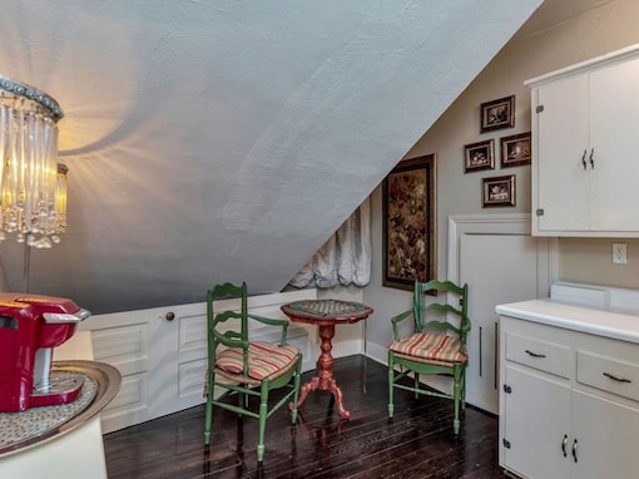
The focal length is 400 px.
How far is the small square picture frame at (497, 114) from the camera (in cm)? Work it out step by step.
Opposite edges: (514, 95), (480, 132)
True span: about 35.3 cm
Span in the image = sqrt((514 - 480)^2 + (132 - 95)^2) = 50 px
Depth = focal length * true span / span in the image = 400 * 35.3 / 50 = 282.4 cm
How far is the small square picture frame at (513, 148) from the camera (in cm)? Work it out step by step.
Opposite edges: (515, 134), (515, 166)
True span: about 21.6 cm
Span in the image = 166 - 134 = 32 px
Depth = focal length * true span / span in the image = 400 * 21.6 / 32 = 270.0 cm
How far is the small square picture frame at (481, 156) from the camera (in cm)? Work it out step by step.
Opposite edges: (479, 141), (479, 171)
True span: about 21.7 cm
Span in the image = 171 - 141 = 30 px
Depth = focal length * true span / span in the image = 400 * 21.7 / 30 = 289.3 cm
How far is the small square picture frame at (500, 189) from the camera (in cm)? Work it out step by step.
Opposite edges: (481, 191), (515, 191)
True span: about 23.4 cm
Span in the image = 515 - 481 = 34 px
Depth = focal length * true span / span in the image = 400 * 23.4 / 34 = 275.3 cm
